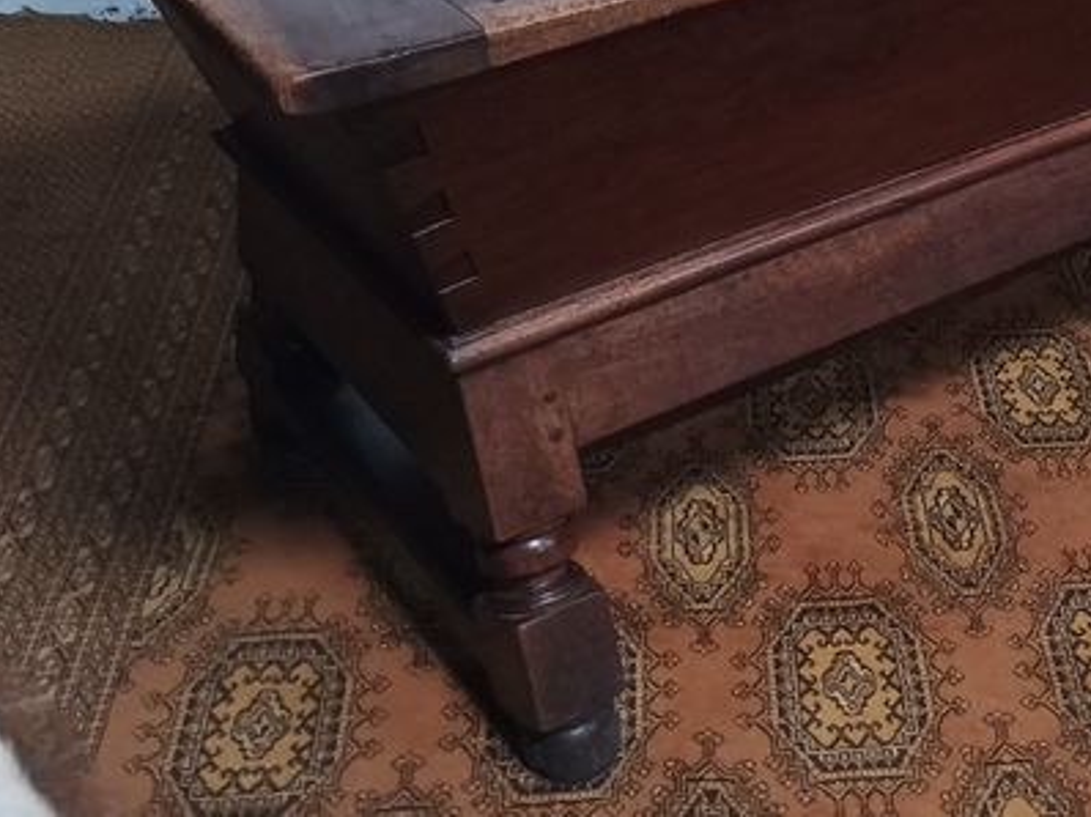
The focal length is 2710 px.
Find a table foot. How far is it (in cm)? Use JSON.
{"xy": [549, 656], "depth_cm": 237.5}
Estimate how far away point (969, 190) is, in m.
2.538
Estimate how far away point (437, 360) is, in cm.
226.2
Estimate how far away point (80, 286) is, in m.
3.075
